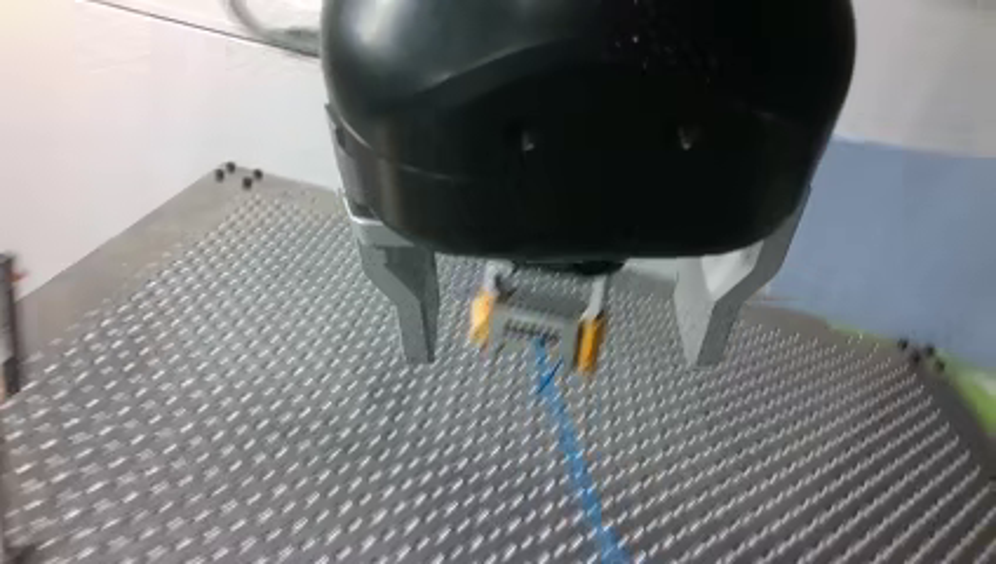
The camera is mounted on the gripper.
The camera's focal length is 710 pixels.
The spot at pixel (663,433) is 0.000m above the table.
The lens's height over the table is 0.325m.
